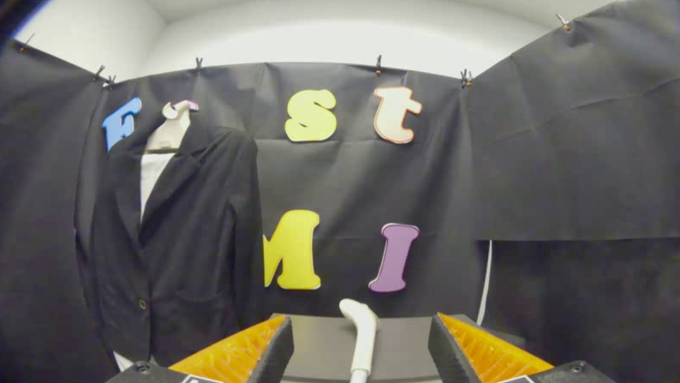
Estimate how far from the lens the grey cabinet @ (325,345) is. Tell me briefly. The range from the camera to the grey cabinet @ (325,345) is 49.7 centimeters.
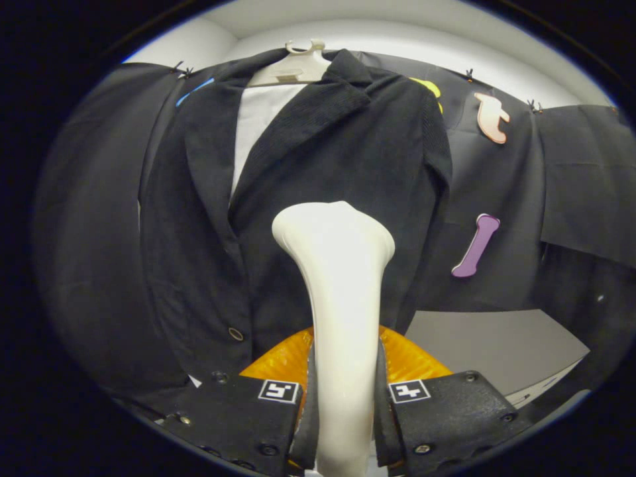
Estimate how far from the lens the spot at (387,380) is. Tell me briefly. The range from the camera to the spot at (387,380) is 6.9 centimeters.
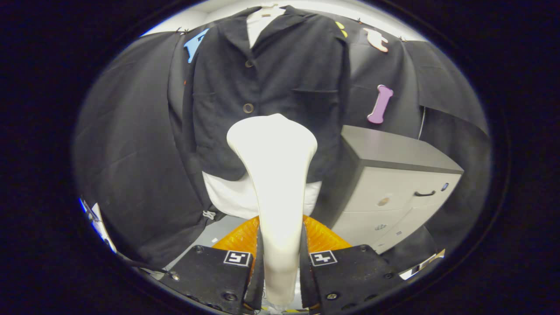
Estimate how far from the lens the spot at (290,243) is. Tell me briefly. The range from the camera to the spot at (290,243) is 9.2 centimeters.
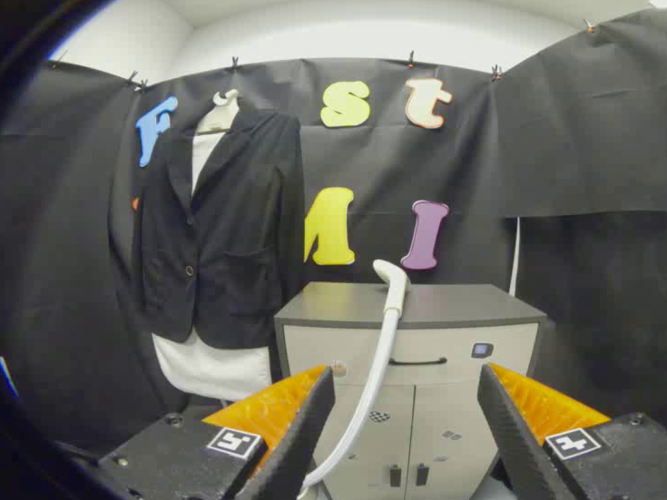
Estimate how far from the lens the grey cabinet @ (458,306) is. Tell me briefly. The range from the camera to the grey cabinet @ (458,306) is 60.6 centimeters.
